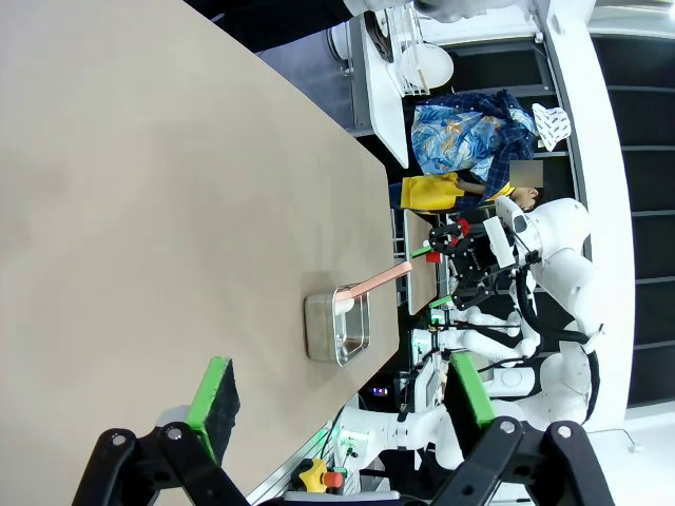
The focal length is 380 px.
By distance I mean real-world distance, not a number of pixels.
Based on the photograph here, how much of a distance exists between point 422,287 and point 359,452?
152.8 centimetres

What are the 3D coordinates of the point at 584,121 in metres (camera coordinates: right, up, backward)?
(2.985, 1.650, -3.718)

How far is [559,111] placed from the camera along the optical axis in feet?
5.56

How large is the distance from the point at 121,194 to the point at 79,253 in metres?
0.07

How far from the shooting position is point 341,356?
0.63m

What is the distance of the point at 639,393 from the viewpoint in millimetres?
3387

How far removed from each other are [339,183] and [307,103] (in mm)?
186

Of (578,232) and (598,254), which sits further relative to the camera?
(598,254)

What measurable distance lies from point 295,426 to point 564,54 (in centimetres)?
520.9

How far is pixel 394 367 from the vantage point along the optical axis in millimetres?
2108

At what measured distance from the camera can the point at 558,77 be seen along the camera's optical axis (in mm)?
3913

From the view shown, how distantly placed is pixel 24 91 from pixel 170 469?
0.901 feet

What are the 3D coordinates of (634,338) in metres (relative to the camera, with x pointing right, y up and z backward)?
(3.480, -0.932, -3.443)

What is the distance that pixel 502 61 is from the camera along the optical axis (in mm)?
4424

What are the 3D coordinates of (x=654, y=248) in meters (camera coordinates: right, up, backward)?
(3.701, 0.126, -3.358)

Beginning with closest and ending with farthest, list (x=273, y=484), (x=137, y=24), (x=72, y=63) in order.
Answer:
(x=72, y=63), (x=137, y=24), (x=273, y=484)

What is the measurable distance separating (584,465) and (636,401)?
16.965ft

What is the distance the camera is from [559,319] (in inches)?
155.98

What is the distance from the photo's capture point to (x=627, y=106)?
11.309ft

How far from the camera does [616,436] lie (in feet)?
10.58

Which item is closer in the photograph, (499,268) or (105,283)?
(105,283)

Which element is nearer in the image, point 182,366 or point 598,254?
point 182,366

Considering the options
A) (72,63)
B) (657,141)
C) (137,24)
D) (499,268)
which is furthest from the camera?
(657,141)
